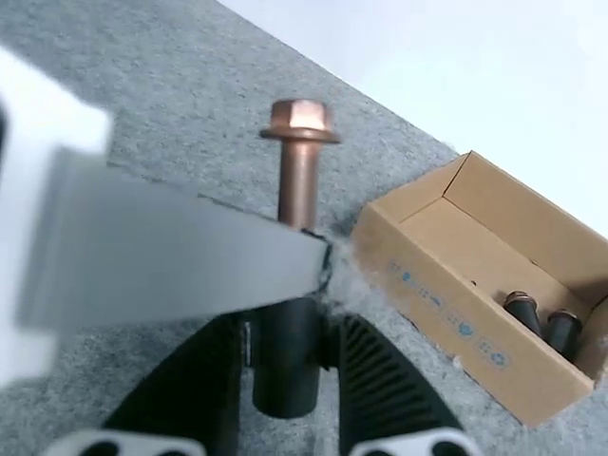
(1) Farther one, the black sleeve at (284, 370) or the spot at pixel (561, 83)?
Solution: Looks like the spot at pixel (561, 83).
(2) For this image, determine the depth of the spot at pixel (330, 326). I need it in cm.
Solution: It's 12cm away.
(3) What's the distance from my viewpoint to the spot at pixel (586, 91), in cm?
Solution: I'd say 37cm.
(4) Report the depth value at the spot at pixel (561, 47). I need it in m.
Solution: 0.37m.
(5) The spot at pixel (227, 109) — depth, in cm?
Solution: About 39cm.
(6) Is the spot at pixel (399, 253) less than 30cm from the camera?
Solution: Yes.
